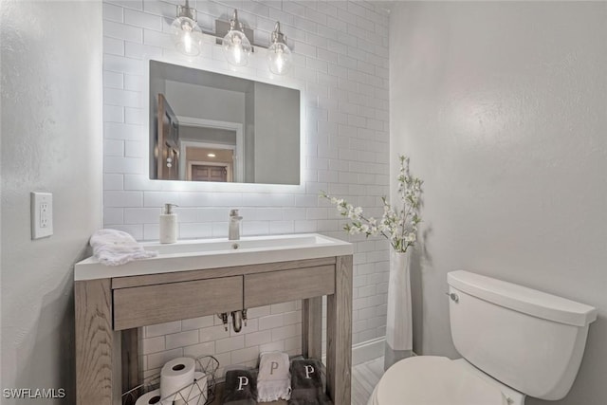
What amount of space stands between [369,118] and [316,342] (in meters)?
1.55

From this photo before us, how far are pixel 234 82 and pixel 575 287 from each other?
183cm

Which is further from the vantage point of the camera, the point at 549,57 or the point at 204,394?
the point at 204,394

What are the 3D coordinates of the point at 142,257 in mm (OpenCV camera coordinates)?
(-574, 196, 929)

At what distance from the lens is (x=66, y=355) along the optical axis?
917 mm

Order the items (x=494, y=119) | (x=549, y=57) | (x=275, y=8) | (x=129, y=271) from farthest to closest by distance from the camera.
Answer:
(x=275, y=8)
(x=494, y=119)
(x=549, y=57)
(x=129, y=271)

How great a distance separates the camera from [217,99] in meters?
1.47

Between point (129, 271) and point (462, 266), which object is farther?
point (462, 266)

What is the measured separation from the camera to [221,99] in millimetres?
1480

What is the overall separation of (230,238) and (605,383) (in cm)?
160

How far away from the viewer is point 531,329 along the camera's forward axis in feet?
3.14

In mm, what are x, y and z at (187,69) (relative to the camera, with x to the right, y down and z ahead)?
(-626, -715, 1402)

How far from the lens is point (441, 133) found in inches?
61.1

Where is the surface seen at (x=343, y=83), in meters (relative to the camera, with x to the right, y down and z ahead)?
(0.28, -0.82, 1.80)

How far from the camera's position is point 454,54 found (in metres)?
1.47

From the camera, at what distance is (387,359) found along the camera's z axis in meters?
1.67

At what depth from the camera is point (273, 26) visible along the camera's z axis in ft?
5.24

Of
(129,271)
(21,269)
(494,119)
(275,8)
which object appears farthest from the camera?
(275,8)

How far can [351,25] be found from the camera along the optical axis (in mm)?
1824

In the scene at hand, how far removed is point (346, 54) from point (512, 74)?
100cm

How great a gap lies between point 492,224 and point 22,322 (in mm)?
1728

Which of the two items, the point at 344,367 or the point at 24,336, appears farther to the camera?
the point at 344,367

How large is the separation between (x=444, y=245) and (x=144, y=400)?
5.67 feet
